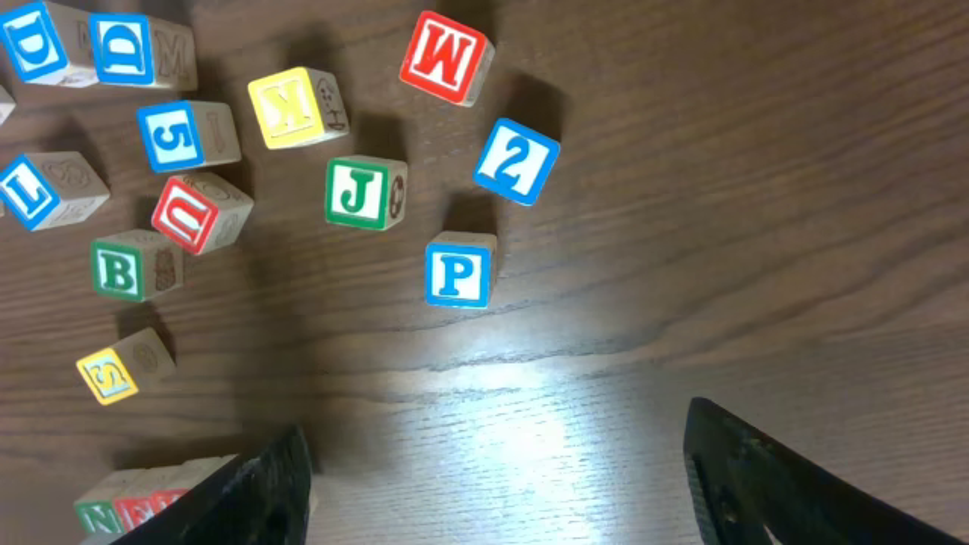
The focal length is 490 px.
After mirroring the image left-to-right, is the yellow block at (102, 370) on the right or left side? Right.
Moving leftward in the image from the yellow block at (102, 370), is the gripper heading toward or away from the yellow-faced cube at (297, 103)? Away from.
